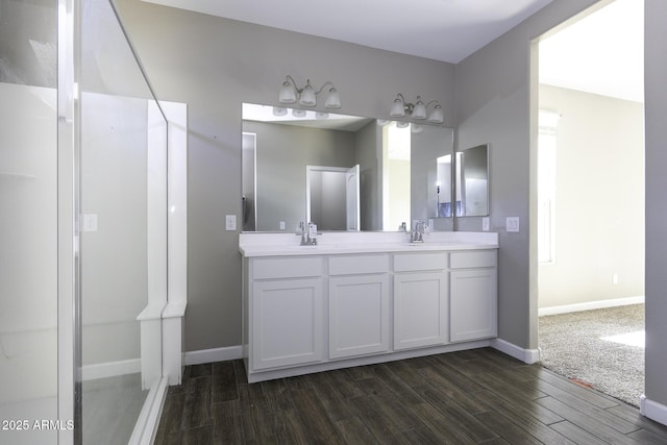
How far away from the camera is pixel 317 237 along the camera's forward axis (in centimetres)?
259

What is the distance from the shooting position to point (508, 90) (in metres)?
2.53

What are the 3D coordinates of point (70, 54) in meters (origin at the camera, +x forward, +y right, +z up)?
(0.78, -0.65, 0.41)

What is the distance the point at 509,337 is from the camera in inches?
98.7

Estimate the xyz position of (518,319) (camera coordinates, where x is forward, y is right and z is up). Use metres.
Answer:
(2.43, 1.42, -0.75)

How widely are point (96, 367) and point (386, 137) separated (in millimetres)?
2529

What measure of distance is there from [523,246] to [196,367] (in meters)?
2.56

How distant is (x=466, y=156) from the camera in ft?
9.69

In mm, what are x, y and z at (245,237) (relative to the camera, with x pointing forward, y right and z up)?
(2414, -673, -111)

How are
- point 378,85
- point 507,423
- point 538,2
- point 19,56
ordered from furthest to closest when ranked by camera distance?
1. point 378,85
2. point 538,2
3. point 507,423
4. point 19,56

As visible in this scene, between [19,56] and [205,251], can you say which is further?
[205,251]

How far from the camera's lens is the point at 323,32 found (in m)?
2.59

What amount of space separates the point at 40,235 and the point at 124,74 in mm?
880

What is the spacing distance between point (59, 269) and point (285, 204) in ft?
5.92

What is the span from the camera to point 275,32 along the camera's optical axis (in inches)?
98.9

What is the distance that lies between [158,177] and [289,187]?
93cm

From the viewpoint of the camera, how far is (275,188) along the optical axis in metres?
2.53

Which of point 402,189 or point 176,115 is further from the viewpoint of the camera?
point 402,189

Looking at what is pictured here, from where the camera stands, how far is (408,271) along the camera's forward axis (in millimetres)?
2336

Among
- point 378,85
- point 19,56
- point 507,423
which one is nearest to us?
point 19,56

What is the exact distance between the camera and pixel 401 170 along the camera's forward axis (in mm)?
2910

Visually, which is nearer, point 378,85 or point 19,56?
point 19,56

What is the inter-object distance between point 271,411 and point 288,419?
0.12 m
